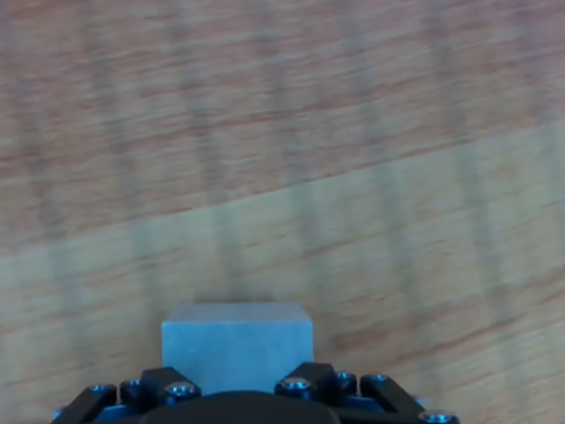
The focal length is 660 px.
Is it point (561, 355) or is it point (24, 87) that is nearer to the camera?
point (24, 87)

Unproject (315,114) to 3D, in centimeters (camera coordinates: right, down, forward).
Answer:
(1.6, -4.7, 32.0)

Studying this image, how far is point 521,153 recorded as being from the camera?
12.87 inches

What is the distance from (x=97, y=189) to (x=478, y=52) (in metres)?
0.194

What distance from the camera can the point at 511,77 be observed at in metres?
0.325

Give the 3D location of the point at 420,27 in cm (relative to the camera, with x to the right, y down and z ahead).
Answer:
(6.5, -8.8, 32.1)

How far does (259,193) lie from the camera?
320 millimetres

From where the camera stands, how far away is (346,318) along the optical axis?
12.81 inches

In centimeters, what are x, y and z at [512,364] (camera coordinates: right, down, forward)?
(11.1, 7.4, 33.1)

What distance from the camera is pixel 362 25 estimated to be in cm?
31.9

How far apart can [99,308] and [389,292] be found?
14.1 centimetres

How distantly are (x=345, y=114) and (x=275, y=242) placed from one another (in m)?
0.070

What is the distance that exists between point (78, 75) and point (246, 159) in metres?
0.090

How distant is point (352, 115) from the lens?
321 mm

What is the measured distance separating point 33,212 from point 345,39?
171mm

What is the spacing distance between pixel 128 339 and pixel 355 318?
11.0 centimetres

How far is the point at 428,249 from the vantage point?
0.326 meters

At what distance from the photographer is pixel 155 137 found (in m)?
0.316

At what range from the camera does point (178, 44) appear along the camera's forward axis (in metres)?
0.314
